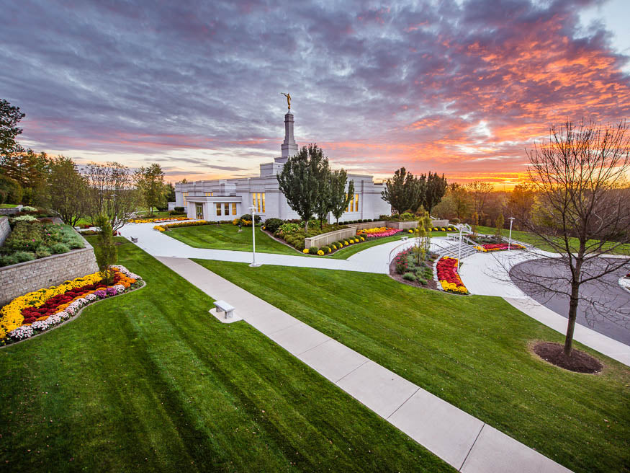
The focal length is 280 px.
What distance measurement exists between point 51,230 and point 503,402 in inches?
804

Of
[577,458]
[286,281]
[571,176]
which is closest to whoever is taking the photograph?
[577,458]

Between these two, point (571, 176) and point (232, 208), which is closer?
point (571, 176)

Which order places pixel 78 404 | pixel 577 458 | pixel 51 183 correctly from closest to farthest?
1. pixel 577 458
2. pixel 78 404
3. pixel 51 183

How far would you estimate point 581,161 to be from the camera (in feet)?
20.9

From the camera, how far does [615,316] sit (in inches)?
442

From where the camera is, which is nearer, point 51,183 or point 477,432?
point 477,432

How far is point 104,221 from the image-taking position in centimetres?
1139

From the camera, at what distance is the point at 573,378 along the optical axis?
22.7ft

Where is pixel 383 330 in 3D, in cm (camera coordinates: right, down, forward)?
(223, 304, 896)

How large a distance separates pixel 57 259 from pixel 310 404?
1195 cm

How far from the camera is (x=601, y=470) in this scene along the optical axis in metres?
4.40

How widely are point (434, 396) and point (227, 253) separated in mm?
15671

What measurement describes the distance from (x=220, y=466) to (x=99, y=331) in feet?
20.6

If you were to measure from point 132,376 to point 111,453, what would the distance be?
1984mm

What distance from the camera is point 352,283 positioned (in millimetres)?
13555

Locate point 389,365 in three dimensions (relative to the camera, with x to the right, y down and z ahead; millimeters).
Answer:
(1906, 3253, 7006)

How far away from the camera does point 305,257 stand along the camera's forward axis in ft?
61.2

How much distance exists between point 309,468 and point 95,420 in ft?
13.0

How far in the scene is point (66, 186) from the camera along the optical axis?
19.9 m

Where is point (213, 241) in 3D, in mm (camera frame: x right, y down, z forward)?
(-8448, 388, 23393)

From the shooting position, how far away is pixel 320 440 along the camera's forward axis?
478 cm

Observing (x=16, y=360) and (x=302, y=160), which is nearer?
(x=16, y=360)
